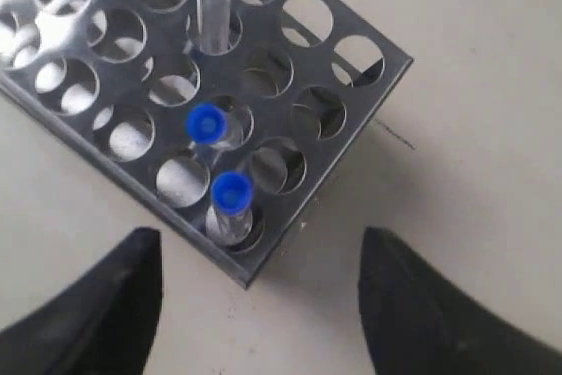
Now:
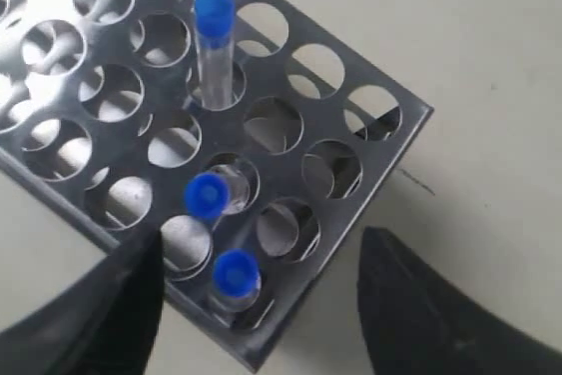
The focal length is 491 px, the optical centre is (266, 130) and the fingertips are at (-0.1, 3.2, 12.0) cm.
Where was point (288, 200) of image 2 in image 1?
[280, 143]
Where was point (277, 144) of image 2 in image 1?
[269, 90]
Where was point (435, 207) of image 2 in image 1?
[415, 161]
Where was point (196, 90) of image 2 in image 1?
[194, 38]
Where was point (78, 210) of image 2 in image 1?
[87, 142]
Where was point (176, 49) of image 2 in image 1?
out of view
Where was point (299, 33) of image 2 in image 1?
out of view
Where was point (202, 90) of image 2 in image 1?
[200, 36]
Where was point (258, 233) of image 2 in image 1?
[251, 172]
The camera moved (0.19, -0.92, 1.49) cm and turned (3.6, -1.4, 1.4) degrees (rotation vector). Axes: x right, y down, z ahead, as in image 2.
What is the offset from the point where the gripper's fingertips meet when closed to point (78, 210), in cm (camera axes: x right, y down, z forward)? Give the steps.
Same point in image 1: (87, 142)
Lens distortion: small
With the camera's turn undone = (87, 142) rotated by (-3.6, 1.4, -1.4) degrees = (101, 177)
Parallax in y = 177 - 210 = -33 px
Pixels from centre = 177 - 130 = 47 px
Depth = (focal length * move down - pixels from centre * move ahead) / parallax = (491 * (-0.92) - 47 * 1.49) / (-33) = (-451.72 - 70.03) / (-33) = -521.75 / (-33) = 15.8 cm
Right of the camera = (x - centre x) * depth / focal length = (78 - 266) * 15.8 / 491 = -6.0 cm
Down from the camera = (y - centre y) * depth / focal length = (210 - 130) * 15.8 / 491 = 2.6 cm
From the fingertips = (right, down, depth) - fingertips = (-6.0, 2.6, 15.8) - (-0.1, 3.2, 12.0) = (-5.9, -0.6, 3.8) cm
If I closed now, would that point be between the fingertips? no
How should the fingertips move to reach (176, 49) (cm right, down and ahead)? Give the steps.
Same point in image 1: out of view, so can't triangulate
Estimated depth ≈ 18.1 cm
Right of the camera = (x - centre x) * depth / focal length = (176 - 266) * 18.1 / 491 = -3.3 cm
Down from the camera = (y - centre y) * depth / focal length = (49 - 130) * 18.1 / 491 = -3.0 cm
From the fingertips = (right, down, depth) - fingertips = (-3.3, -3.0, 18.1) - (-0.1, 3.2, 12.0) = (-3.2, -6.2, 6.1) cm
If I closed now, would that point be between the fingertips? no
